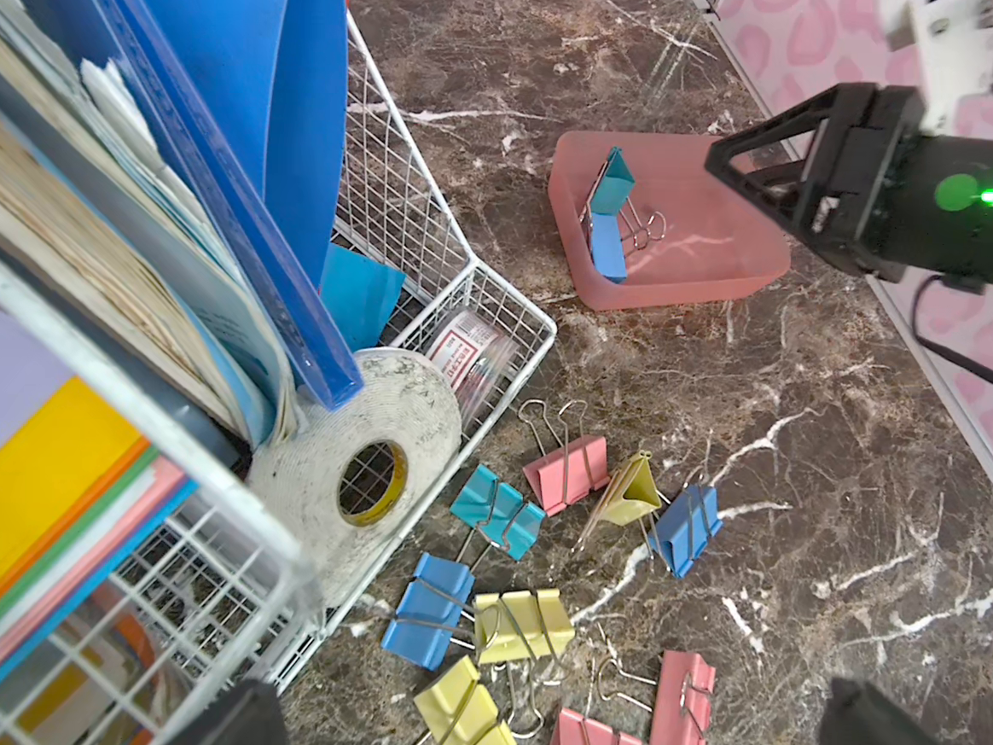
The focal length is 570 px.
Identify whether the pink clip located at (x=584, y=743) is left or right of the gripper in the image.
Right.
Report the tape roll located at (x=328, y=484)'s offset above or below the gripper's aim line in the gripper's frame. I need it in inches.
Down: 2.6 inches.
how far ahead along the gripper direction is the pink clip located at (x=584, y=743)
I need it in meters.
0.131 meters.
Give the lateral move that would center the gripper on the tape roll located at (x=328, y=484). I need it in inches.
Left: 3.9 inches.
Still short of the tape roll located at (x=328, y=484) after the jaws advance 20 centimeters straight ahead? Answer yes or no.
No.
